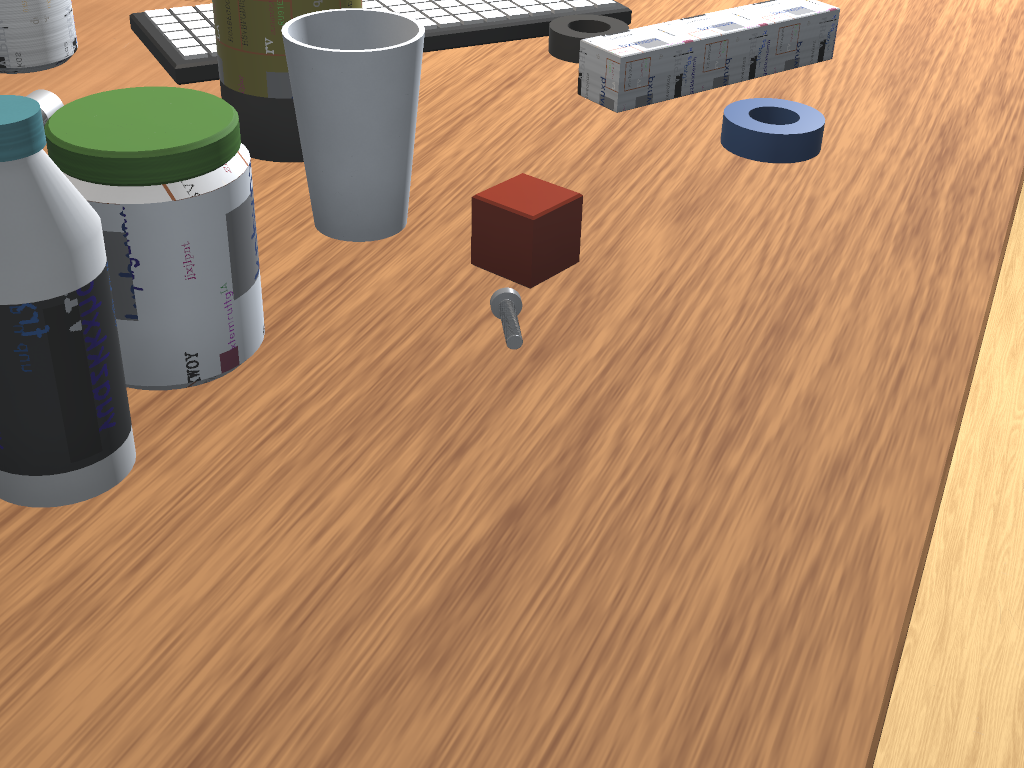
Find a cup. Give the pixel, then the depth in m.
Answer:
[356, 116], 0.665 m

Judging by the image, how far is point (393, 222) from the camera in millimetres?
713

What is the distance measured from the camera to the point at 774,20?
36.96 inches

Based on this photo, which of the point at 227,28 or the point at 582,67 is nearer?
the point at 227,28

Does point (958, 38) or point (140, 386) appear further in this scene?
point (958, 38)

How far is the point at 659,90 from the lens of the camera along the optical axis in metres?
0.897

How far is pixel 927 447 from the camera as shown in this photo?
0.560 m

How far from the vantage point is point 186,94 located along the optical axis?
1.893ft

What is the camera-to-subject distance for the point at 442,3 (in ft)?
3.347

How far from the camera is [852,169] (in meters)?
0.813

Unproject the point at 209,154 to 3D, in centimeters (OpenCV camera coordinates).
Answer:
(-12.2, -9.3, 53.7)

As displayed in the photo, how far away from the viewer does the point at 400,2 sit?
1.019m

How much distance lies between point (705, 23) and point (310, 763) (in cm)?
66.8

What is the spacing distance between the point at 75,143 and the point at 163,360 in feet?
0.319

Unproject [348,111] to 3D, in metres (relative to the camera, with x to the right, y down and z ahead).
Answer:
(-0.082, -0.136, 0.664)

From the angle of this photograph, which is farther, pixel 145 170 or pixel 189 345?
pixel 189 345

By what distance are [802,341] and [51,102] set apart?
47.7 centimetres

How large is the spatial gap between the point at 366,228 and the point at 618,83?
0.820 ft
